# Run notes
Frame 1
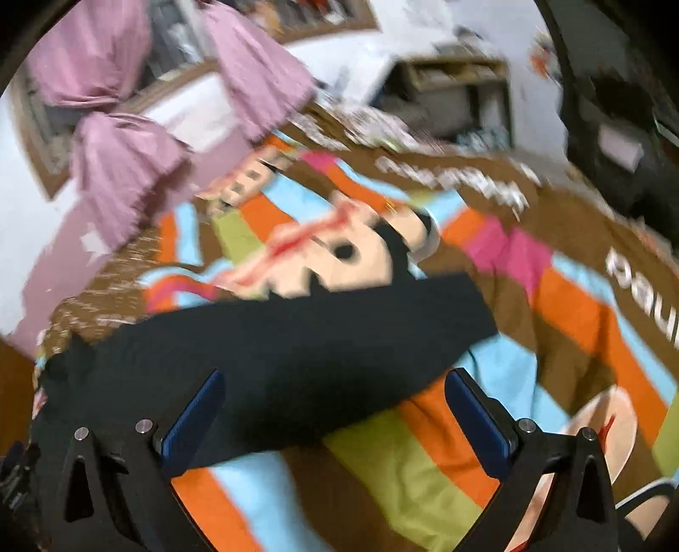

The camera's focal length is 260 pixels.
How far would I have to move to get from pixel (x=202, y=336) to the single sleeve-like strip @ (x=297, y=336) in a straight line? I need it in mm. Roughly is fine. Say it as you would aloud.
one hundred eight millimetres
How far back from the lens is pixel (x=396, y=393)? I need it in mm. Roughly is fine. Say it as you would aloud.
two hundred thirty-six millimetres
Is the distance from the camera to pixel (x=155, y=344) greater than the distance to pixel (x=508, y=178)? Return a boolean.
false
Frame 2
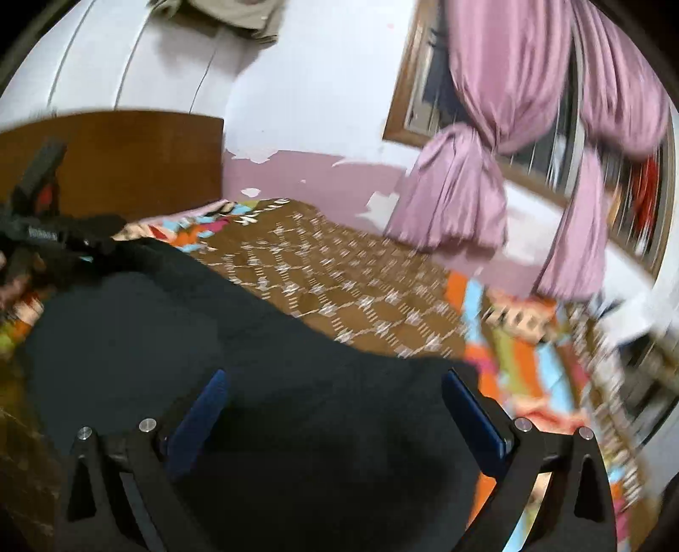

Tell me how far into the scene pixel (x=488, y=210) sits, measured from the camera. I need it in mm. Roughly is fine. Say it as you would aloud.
eight hundred seventy-one millimetres
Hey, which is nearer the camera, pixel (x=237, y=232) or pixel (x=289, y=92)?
pixel (x=237, y=232)
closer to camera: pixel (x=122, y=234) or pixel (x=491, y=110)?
pixel (x=122, y=234)
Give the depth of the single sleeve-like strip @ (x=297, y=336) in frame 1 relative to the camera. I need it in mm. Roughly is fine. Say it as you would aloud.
two hundred seventy millimetres
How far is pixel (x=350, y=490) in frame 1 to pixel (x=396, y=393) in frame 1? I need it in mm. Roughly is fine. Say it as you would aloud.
one hundred five millimetres
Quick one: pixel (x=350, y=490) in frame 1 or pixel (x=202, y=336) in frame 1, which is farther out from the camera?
pixel (x=202, y=336) in frame 1
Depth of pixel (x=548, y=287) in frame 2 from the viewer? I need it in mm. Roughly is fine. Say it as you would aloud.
eight hundred sixty-two millimetres
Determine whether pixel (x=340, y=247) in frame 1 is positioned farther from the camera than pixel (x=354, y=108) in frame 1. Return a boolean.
false
